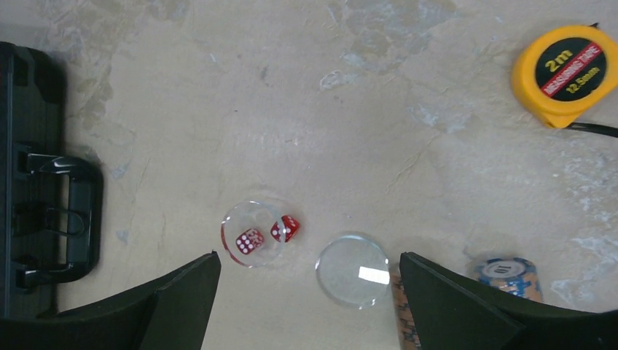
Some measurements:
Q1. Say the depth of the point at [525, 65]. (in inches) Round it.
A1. Maybe 8 in.

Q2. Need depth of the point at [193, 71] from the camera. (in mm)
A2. It's 296 mm away.

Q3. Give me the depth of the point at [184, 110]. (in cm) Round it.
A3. I'd say 30 cm.

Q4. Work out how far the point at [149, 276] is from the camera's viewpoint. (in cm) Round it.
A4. Approximately 34 cm.

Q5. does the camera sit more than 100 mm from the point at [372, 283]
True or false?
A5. True

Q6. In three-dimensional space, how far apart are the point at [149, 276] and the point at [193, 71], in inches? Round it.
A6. 9 in or so.

